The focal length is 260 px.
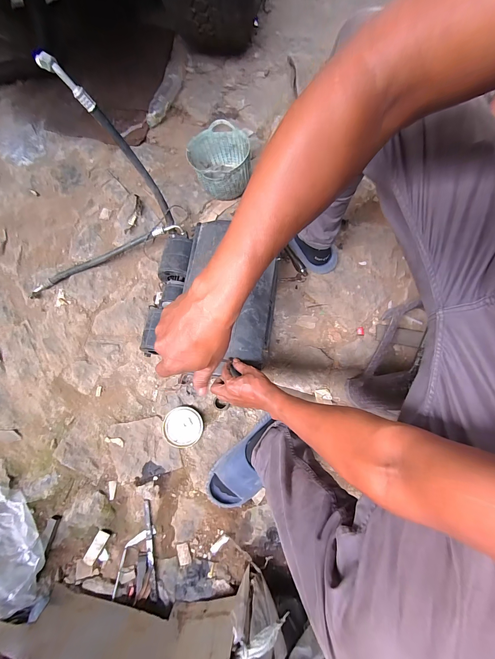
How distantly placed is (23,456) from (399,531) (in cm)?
89.2

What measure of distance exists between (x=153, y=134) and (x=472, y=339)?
1.107 metres

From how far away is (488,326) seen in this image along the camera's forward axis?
0.327 meters

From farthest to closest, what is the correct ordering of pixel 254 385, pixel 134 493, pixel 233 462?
pixel 134 493, pixel 233 462, pixel 254 385

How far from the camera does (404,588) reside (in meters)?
0.240

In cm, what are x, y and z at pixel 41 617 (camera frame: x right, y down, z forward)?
(-45.7, 63.8, 58.6)

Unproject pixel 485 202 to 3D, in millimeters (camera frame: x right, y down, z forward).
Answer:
(307, -164, 341)

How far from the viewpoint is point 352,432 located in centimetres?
33.0

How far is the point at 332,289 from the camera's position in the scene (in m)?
0.801

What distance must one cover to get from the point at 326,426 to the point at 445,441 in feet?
0.439

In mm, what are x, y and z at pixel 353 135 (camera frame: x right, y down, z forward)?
(85, -156, 213)

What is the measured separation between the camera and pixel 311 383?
0.745 meters

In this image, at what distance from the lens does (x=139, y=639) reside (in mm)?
564

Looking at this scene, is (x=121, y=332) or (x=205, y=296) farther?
(x=121, y=332)

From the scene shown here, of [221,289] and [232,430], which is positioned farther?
[232,430]

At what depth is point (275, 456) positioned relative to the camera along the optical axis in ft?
1.743

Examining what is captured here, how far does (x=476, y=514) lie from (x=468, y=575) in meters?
0.088

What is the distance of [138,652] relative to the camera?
1.780ft

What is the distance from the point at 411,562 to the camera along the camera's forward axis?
25.0 centimetres

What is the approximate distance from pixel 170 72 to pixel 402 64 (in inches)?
43.87

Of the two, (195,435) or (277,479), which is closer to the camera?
(277,479)

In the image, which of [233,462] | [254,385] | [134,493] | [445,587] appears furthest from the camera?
[134,493]

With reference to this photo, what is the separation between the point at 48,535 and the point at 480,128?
1.153m
